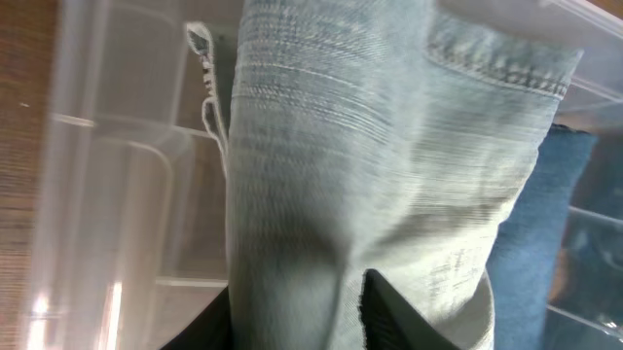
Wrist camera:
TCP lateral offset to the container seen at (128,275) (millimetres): left 123
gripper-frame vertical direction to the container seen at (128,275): down
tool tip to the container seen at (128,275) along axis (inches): 3.5
